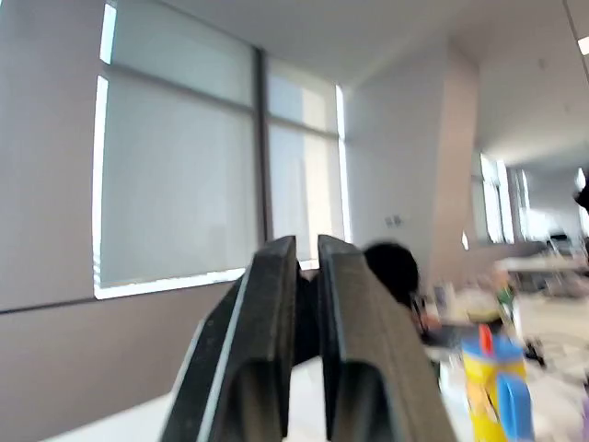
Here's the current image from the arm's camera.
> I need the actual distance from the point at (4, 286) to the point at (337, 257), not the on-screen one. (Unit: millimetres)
1739 millimetres.
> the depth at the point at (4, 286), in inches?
47.5 inches.
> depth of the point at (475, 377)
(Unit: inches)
17.1 inches.
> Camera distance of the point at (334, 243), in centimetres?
8.3 centimetres.
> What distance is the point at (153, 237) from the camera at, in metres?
1.754 metres.
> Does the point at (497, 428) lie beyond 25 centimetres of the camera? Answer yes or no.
Yes.
